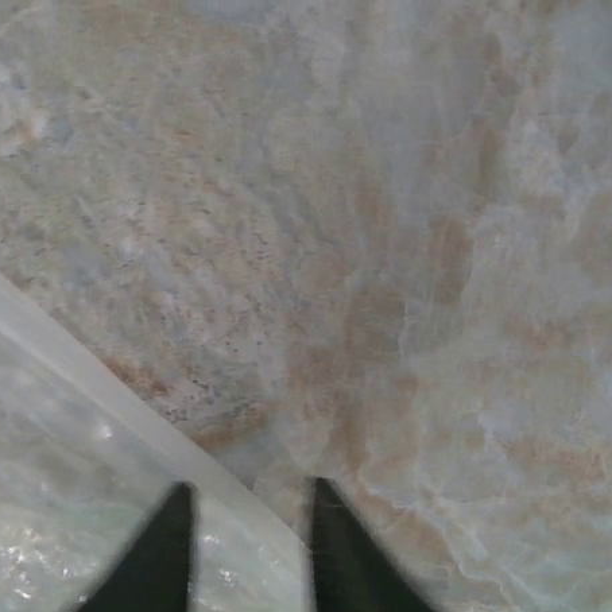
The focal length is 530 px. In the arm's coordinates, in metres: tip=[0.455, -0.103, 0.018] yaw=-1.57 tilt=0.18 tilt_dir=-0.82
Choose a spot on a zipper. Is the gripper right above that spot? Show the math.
Zipper: at (19, 325)
Where the gripper would land: (243, 466)
Offset right in the picture ≈ -0.039 m
Offset up in the picture ≈ 0.033 m
Picture right, in the arm's axes = (cos(yaw), sin(yaw)) = (cos(-1.57), sin(-1.57)) = (0.001, -1.000)
Picture up, in the arm's axes = (-sin(yaw), cos(yaw)) = (1.000, 0.001)
Move = offset right × picture right + offset up × picture up = -0.039 × (0.001, -1.000) + 0.033 × (1.000, 0.001) = (0.033, 0.039) m
Goal = tip + move = (0.455, -0.103) + (0.033, 0.039) = (0.488, -0.064) m
Distance to move = √(0.033² + 0.039²) = 0.051 m
Lined up (within 0.02 m)? 0.051 ≥ 0.02, so no
